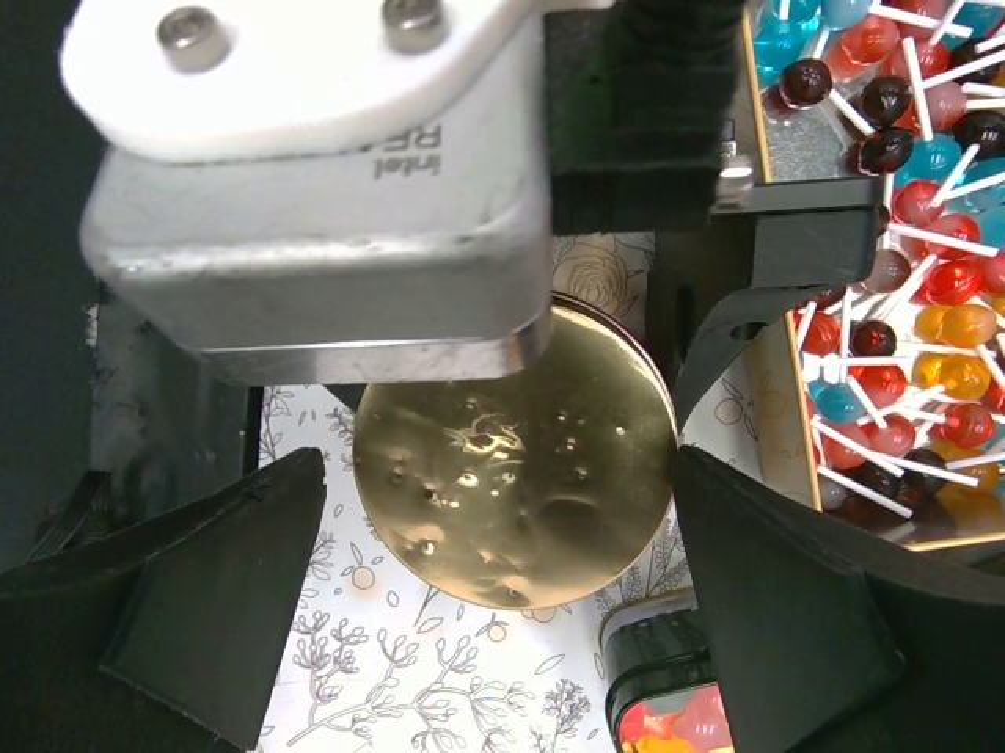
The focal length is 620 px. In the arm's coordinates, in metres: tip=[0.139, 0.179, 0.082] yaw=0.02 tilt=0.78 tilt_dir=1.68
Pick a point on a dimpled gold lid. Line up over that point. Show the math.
Dimpled gold lid: pixel (518, 490)
Spot straight below the gripper: (499, 459)
Error right in the picture ~ 0.006 m
Error up in the picture ~ -0.008 m
Picture right, in the arm's axes = (cos(yaw), sin(yaw)) = (cos(0.02), sin(0.02)) = (1.000, 0.020)
Picture up, in the arm's axes = (-sin(yaw), cos(yaw)) = (-0.020, 1.000)
Move = error right * picture right + error up * picture up = 0.006 * (1.000, 0.020) + (-0.008) * (-0.020, 1.000) = (0.006, -0.008) m
Target = tip + move = (0.139, 0.179) + (0.006, -0.008) = (0.145, 0.171) m
Length of the move = sqrt(0.006**2 + (-0.008)**2) = 0.010 m
Already lined up (within 0.02 m)? 0.010 < 0.02, so yes
